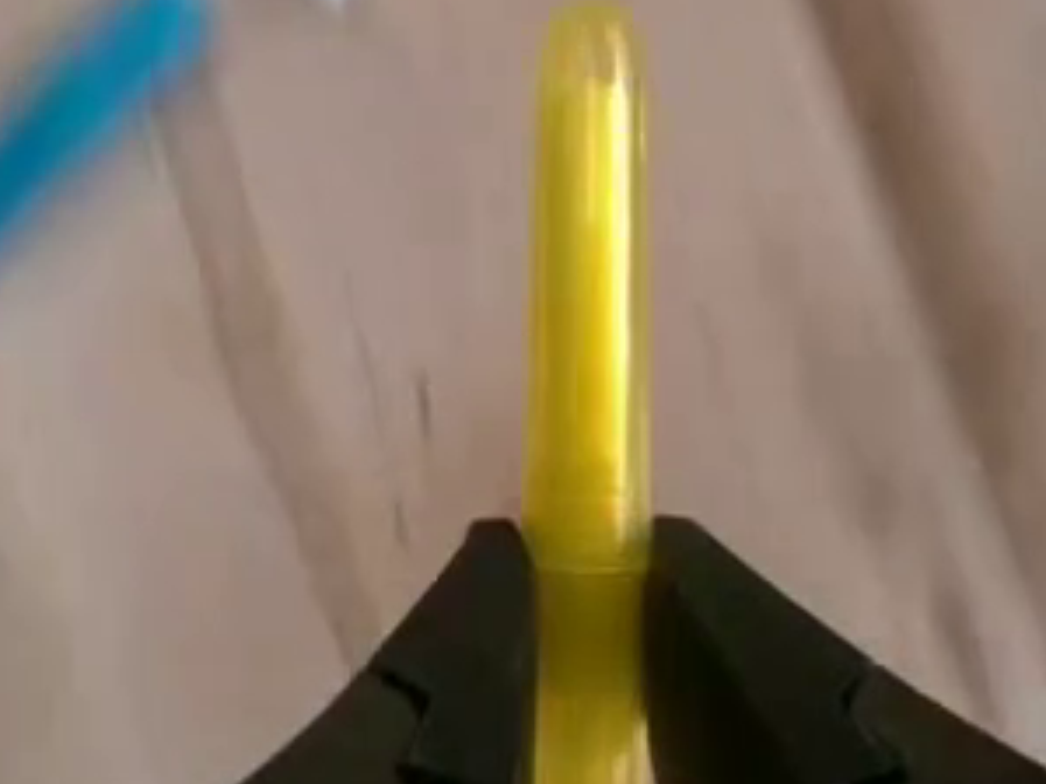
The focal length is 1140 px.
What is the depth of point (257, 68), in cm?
16.5
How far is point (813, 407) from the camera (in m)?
0.16
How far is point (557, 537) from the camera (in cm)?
9.5
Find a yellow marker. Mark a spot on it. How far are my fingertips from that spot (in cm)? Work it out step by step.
Where the fingertips would meet: pixel (596, 563), depth ≈ 10.9 cm
Yellow marker: pixel (578, 267), depth ≈ 9.6 cm
Forward = object depth − fingertip depth = 9.6 − 10.9 = -1.3 cm
Right of the fingertips ≈ -0.3 cm
Down from the fingertips ≈ -2.7 cm
Total distance = √(forward² + right² + down²) = √((-1.3)² + (-0.3)² + (-2.7)²) = 3.0 cm
